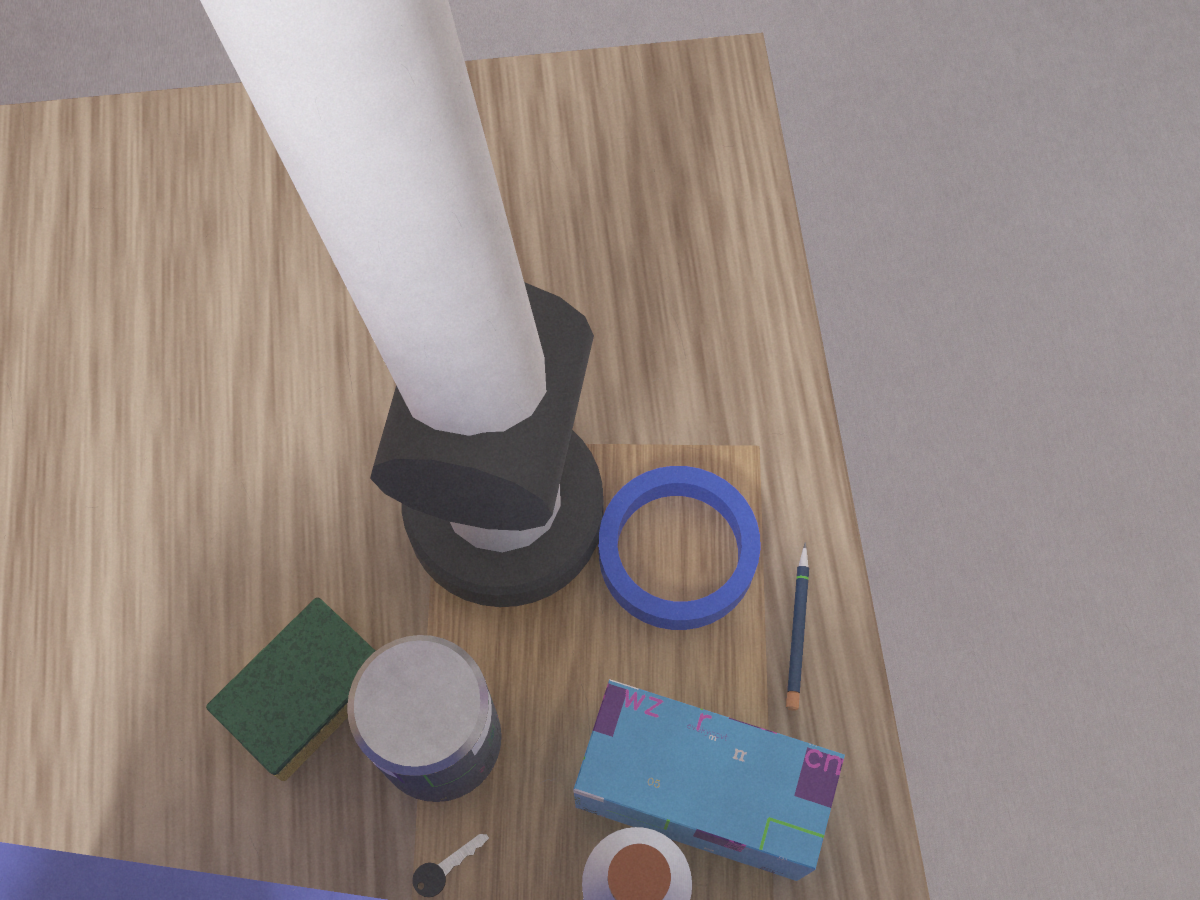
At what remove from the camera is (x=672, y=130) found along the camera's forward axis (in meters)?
0.99

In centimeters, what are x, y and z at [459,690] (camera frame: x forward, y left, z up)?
(73.2, 7.4, -12.6)

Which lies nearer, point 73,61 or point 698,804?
point 698,804

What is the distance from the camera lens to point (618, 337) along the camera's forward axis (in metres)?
0.93

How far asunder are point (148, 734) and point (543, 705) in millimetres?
236

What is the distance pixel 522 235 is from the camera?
95.9cm

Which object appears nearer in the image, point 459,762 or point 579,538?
point 459,762

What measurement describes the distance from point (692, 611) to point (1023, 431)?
1014mm

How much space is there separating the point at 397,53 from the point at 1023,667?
4.490 ft

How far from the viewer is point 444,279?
0.54 metres

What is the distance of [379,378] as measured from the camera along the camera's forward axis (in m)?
0.92

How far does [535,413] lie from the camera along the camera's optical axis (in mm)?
685

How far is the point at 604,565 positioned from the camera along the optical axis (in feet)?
2.78

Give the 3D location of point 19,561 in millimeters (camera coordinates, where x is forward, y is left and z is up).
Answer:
(874, 363, -70)

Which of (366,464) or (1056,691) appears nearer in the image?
(366,464)

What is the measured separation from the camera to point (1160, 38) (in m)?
1.95

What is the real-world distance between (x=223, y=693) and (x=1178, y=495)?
128.0cm
